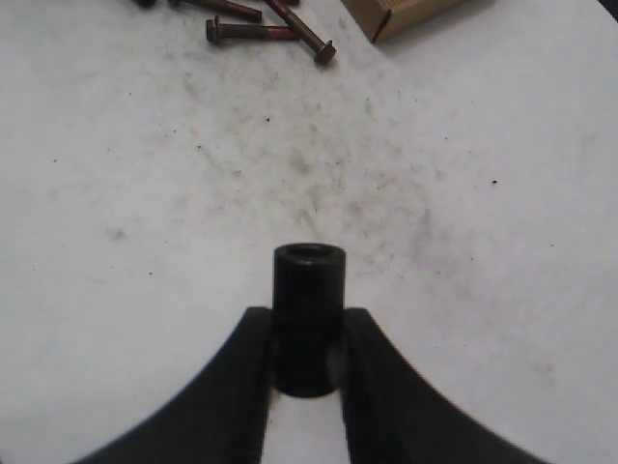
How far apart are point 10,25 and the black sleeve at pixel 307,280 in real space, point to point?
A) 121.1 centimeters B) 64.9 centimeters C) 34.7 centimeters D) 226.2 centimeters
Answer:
C) 34.7 centimeters
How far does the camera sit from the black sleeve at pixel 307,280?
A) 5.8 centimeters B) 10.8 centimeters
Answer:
B) 10.8 centimeters
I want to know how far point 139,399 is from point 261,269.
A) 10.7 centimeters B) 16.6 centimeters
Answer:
A) 10.7 centimeters
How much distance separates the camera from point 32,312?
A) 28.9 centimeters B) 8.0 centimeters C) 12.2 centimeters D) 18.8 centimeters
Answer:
A) 28.9 centimeters
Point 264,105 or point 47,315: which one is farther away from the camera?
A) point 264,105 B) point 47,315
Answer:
A) point 264,105
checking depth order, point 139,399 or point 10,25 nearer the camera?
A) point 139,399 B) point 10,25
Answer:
A) point 139,399
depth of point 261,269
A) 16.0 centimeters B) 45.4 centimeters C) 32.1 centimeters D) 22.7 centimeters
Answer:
C) 32.1 centimeters
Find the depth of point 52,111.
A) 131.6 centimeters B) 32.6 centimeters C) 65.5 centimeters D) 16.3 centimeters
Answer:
B) 32.6 centimeters
